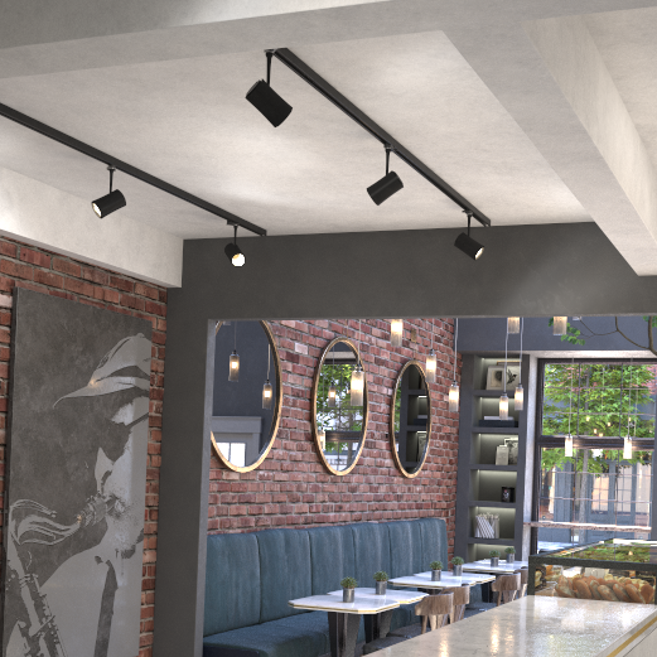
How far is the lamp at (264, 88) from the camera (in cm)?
364.9
